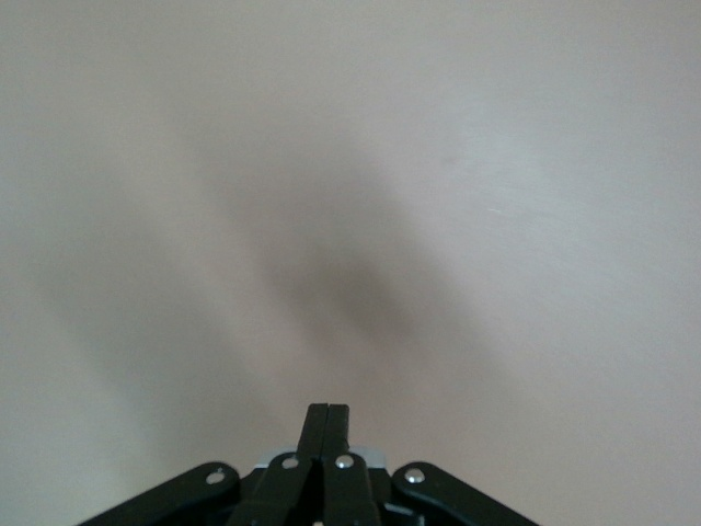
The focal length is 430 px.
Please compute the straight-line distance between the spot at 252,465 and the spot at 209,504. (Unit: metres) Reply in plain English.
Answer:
The 3D distance between the spot at 252,465 and the spot at 209,504 comes to 0.167 metres.
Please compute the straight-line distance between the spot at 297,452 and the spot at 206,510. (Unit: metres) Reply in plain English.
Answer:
The 3D distance between the spot at 297,452 and the spot at 206,510 comes to 0.029 metres.
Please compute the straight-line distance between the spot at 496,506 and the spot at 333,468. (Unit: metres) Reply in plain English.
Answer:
The 3D distance between the spot at 496,506 and the spot at 333,468 comes to 0.042 metres.
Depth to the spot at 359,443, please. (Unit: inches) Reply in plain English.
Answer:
The spot at 359,443 sits 9.2 inches from the camera.
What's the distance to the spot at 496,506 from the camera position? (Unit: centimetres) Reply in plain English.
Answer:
Looking through the camera, the spot at 496,506 is about 9.7 centimetres away.
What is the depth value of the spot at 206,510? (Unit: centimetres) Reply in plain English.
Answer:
Looking through the camera, the spot at 206,510 is about 10.3 centimetres away.
